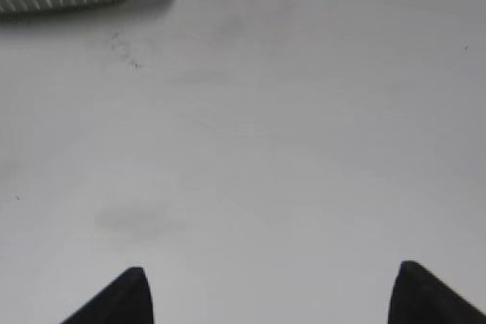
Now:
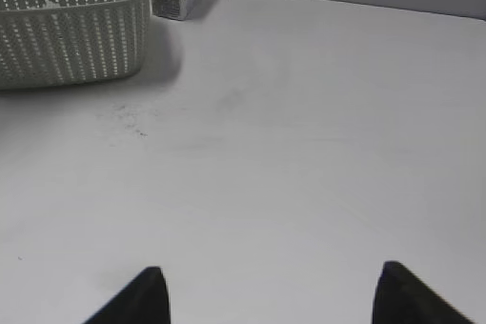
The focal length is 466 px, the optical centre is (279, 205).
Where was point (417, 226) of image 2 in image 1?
[422, 169]
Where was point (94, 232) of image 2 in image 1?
[90, 170]
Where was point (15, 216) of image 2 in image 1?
[8, 151]
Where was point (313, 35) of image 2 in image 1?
out of view
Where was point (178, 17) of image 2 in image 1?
out of view
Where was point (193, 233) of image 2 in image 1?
[192, 173]
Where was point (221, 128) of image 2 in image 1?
[221, 60]
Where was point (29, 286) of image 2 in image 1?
[25, 223]
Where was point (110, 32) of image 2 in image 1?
out of view
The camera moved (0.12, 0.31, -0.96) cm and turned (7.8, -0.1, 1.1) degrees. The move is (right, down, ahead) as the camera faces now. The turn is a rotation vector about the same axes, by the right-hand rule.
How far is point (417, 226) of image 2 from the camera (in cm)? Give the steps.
Same point in image 1: (422, 169)
Lens distortion: small
Without the rotation = (422, 169) rotated by (-7.8, 0.1, -1.1) degrees = (423, 230)
Parallax in x = 423 - 417 = 6 px, too small to triangulate
Estimated depth ≈ 40.3 cm
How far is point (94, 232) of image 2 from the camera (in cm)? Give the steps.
Same point in image 1: (90, 170)
Lens distortion: small
Without the rotation = (90, 170) rotated by (-7.8, 0.1, -1.1) degrees = (91, 237)
Parallax in y = 237 - 232 = 5 px, too small to triangulate
Estimated depth ≈ 37.0 cm
